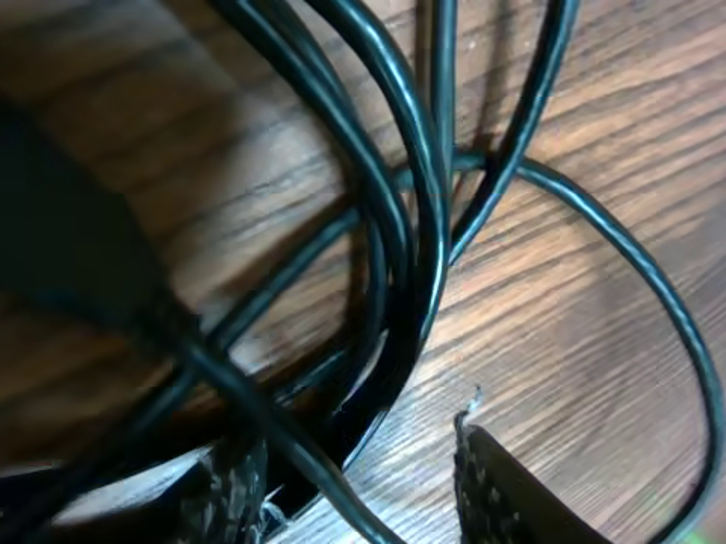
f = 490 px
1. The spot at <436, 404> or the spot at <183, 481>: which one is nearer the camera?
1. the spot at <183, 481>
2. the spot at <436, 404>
1
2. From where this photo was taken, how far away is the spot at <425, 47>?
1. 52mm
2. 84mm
2
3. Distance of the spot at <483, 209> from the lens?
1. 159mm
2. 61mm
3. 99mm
3
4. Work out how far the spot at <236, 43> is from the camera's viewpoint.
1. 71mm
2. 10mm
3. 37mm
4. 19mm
1
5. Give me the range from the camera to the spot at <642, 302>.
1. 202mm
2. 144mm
2
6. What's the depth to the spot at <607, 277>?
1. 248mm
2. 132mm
2
